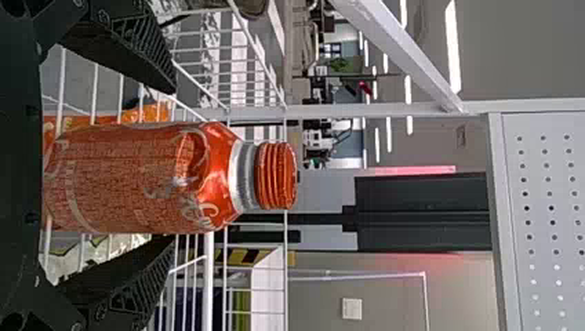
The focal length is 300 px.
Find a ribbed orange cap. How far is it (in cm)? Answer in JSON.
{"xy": [275, 171], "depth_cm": 15.5}
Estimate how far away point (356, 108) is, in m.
0.380
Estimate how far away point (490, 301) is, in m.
1.767
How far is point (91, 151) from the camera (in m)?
0.154
